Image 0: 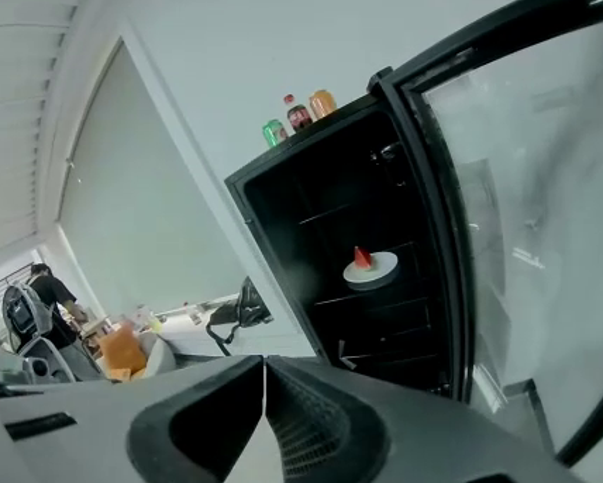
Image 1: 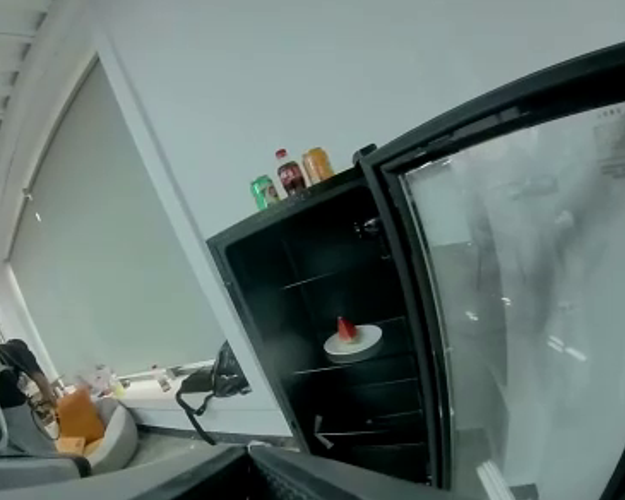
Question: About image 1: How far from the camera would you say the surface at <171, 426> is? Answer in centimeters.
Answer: 127.5

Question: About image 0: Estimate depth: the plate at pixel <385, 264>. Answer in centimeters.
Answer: 57.0

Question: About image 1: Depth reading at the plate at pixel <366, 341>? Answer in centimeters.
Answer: 63.7

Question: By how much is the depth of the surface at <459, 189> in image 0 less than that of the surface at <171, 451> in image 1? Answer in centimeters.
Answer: 83.3

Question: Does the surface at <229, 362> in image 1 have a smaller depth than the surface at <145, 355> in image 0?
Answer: Yes.

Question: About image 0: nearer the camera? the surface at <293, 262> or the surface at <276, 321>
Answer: surface at <293, 262>

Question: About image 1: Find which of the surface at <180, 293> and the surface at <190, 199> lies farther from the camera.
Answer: surface at <180, 293>

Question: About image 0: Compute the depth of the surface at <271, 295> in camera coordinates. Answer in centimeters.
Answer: 107.0

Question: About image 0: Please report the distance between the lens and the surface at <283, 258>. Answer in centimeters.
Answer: 50.6

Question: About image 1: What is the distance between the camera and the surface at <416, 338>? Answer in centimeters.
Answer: 41.7

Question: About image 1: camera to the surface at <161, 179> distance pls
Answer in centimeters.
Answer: 102.0

